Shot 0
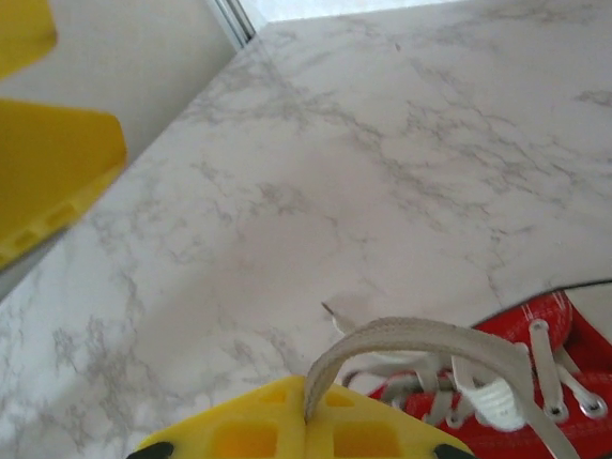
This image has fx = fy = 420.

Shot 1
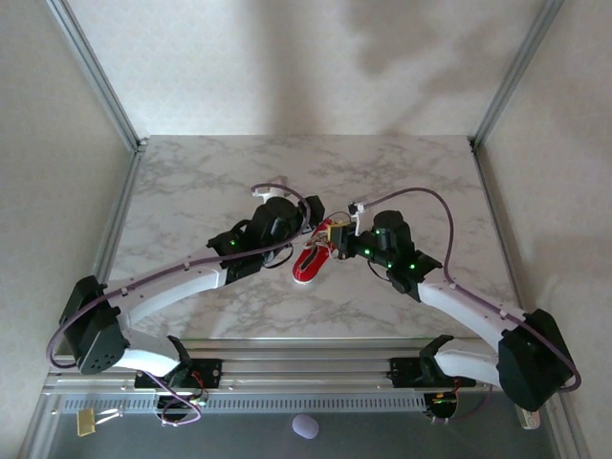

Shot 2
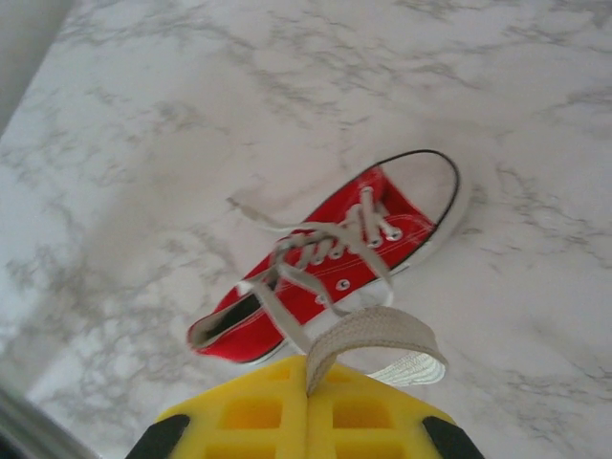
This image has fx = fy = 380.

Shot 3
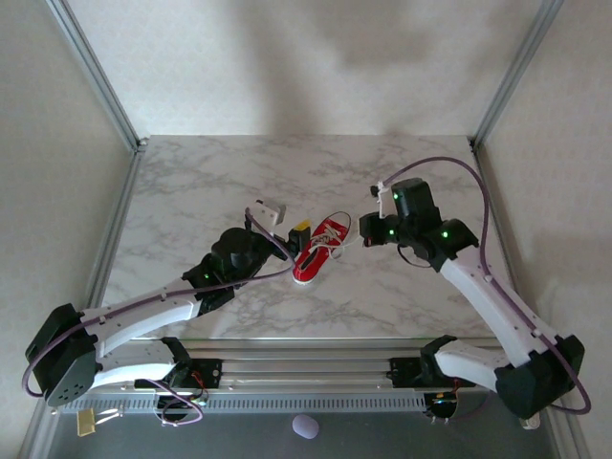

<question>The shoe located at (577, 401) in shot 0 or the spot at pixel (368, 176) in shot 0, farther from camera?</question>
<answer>The farther one is the spot at pixel (368, 176) in shot 0.</answer>
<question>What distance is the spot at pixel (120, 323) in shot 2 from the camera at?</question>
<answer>The camera is 15.6 inches from the spot at pixel (120, 323) in shot 2.</answer>
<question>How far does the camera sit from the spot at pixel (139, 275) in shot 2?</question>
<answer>16.0 inches from the camera.</answer>
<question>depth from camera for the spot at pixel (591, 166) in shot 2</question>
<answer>The camera is 11.2 inches from the spot at pixel (591, 166) in shot 2.</answer>
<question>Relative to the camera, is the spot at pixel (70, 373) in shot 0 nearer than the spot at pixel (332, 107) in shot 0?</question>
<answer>Yes.</answer>
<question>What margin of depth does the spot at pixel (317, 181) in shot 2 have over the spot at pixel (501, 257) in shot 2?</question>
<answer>The spot at pixel (317, 181) in shot 2 is 2.9 inches farther back.</answer>
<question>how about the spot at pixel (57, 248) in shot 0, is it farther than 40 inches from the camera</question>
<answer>No.</answer>
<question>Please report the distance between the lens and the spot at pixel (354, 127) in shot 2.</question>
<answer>It's roughly 14.4 inches from the lens.</answer>
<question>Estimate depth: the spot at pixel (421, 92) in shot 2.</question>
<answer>Somewhere near 13.9 inches.</answer>
